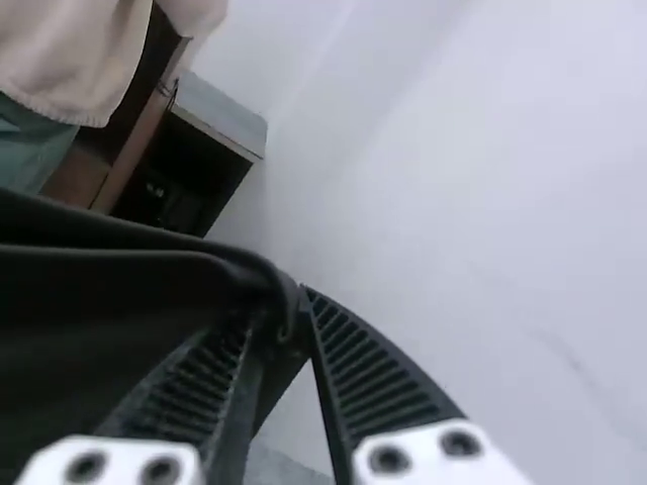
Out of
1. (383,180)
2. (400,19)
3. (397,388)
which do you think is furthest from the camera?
(400,19)

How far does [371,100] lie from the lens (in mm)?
843

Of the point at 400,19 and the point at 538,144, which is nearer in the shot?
the point at 538,144

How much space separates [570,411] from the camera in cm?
41.3

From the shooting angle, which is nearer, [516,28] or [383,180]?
[516,28]

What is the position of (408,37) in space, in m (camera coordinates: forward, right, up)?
(0.818, 0.161, 0.353)

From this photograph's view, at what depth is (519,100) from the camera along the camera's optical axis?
22.91 inches

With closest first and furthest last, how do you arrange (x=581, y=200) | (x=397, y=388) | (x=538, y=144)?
(x=397, y=388), (x=581, y=200), (x=538, y=144)

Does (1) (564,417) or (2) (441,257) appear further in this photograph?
(2) (441,257)

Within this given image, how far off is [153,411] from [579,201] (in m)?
0.495

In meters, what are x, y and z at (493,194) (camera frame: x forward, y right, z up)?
(0.560, 0.214, 0.051)

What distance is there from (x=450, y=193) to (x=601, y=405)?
0.306 m

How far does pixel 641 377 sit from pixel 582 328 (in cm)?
6.2

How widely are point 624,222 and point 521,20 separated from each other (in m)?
0.342

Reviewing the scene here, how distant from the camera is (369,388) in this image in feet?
0.300

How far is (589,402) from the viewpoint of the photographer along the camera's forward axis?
15.88 inches

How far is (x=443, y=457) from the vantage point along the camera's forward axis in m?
0.073

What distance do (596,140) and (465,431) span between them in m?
0.505

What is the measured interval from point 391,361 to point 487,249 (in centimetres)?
47.8

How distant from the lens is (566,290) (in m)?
0.452

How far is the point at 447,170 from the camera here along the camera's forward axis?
63.3 centimetres

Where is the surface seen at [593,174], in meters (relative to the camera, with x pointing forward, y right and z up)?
(0.473, 0.283, 0.064)

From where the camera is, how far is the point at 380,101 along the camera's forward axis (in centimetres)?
81.8
